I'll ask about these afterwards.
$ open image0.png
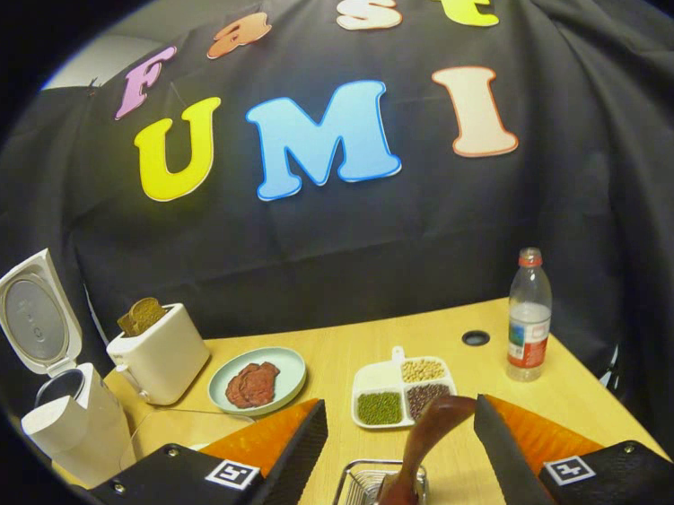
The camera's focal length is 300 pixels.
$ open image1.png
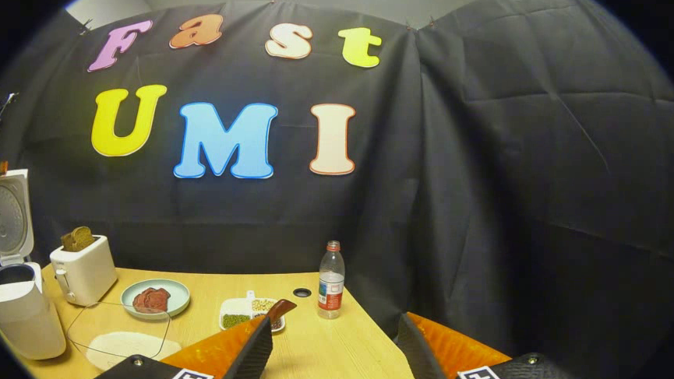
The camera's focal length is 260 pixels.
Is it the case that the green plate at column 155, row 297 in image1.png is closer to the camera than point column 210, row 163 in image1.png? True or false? True
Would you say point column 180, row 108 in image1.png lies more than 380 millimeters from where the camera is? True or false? True
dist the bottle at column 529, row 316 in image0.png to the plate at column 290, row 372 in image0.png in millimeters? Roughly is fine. Around 431 millimeters
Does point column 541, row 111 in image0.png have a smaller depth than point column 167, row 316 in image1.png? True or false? False
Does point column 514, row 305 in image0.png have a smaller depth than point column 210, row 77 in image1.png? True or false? True
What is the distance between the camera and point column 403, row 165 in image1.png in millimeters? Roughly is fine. Around 920 millimeters
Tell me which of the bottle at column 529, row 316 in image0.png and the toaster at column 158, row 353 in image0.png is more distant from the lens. The toaster
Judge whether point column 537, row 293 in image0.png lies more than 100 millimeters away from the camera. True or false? True
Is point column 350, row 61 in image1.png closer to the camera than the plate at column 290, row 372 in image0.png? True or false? False
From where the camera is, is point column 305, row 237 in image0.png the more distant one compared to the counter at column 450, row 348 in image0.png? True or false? True
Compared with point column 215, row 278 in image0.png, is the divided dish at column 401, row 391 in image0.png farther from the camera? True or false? False
